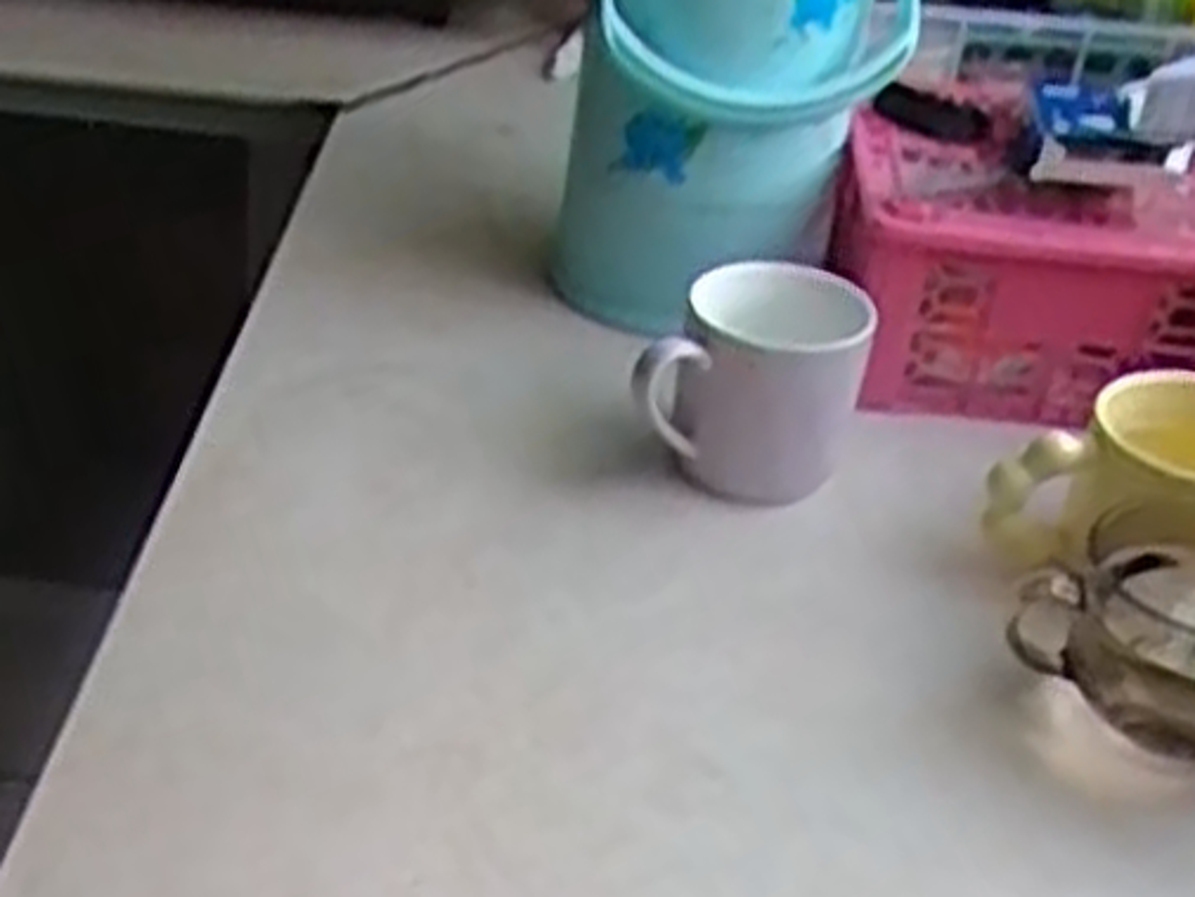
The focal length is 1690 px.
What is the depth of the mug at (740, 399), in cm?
82.9
